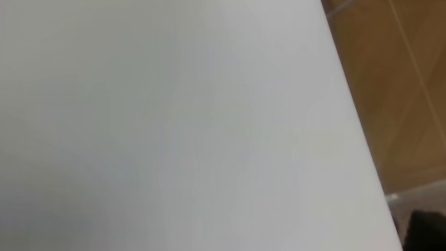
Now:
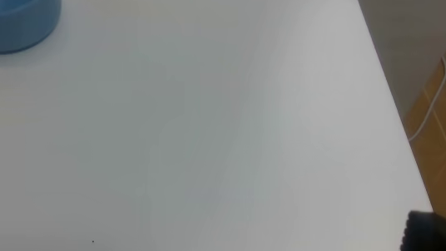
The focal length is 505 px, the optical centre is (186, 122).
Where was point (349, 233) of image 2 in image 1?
[283, 158]
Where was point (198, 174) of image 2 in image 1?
[138, 119]
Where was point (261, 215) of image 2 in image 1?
[202, 153]
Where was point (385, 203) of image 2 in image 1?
[316, 125]
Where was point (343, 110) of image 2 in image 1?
[275, 32]
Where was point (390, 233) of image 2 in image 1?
[321, 153]
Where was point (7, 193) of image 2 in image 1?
out of view
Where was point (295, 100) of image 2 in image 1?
[228, 26]
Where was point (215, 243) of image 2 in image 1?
[162, 186]
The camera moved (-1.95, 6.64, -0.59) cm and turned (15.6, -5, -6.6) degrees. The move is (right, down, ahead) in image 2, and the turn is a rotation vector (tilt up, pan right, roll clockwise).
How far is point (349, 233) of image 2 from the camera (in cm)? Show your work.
Match in image 1: (283, 158)
Lens distortion: small
Without the rotation = (283, 158) rotated by (-15.6, 5, 6.6) degrees = (324, 320)
Disparity in y = 320 - 233 = 87 px
Pixels from centre = 320 - 122 = 198 px
Depth = (focal length * move down - pixels from centre * move ahead) / disparity = (505 * 6.64 - 198 * (-0.59)) / 87 = (3353.2 - (-116.82)) / 87 = 3470.02 / 87 = 39.9 cm
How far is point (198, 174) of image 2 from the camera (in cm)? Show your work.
Match in image 1: (138, 119)
Lens distortion: small
Without the rotation = (138, 119) rotated by (-15.6, 5, 6.6) degrees = (174, 256)
Disparity in y = 256 - 174 = 82 px
Pixels from centre = 256 - 122 = 134 px
Depth = (focal length * move down - pixels from centre * move ahead) / disparity = (505 * 6.64 - 134 * (-0.59)) / 82 = (3353.2 - (-79.06)) / 82 = 3432.26 / 82 = 41.9 cm
